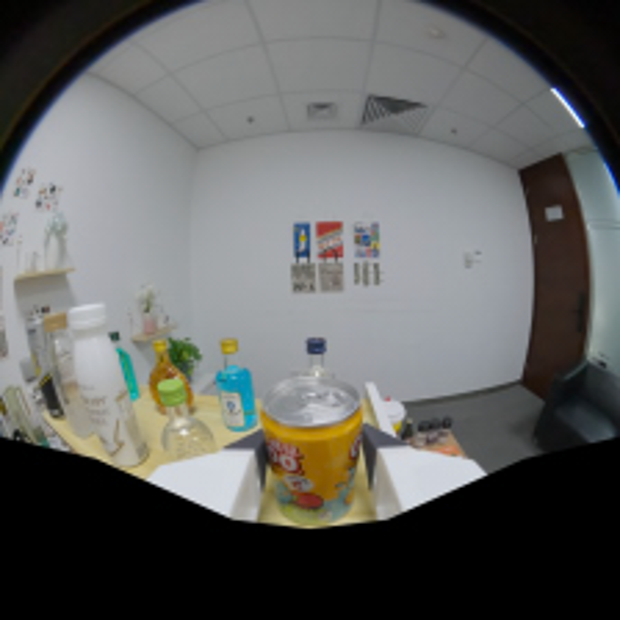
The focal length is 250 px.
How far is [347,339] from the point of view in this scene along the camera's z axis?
195.7 centimetres

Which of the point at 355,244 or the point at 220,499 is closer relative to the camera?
the point at 220,499

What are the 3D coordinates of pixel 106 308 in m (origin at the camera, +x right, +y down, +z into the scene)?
(-1.129, -0.018, 0.978)

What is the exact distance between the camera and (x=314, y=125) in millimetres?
1639

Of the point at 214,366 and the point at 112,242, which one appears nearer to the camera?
the point at 112,242

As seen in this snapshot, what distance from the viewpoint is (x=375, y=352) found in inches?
77.23

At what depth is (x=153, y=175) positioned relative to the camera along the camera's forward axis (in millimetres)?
1253

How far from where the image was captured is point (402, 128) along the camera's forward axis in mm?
1564

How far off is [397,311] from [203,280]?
166.5cm

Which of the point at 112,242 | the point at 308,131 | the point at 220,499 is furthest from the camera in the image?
the point at 308,131

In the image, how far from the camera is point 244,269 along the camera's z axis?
1921 millimetres

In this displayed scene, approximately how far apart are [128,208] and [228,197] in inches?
36.96

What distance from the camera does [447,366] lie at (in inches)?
76.72

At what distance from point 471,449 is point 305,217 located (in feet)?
7.351

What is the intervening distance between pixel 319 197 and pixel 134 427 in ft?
6.447

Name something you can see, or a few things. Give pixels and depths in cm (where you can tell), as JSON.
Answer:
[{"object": "orange can", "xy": [311, 447], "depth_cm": 9.2}, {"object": "ceiling panel", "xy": [566, 109]}, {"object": "bottle-crowded shelf", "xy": [139, 430], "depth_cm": 16.2}]

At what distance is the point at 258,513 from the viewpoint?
122 millimetres

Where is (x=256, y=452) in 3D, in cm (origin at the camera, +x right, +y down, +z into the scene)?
(-2.5, 6.5, 9.7)
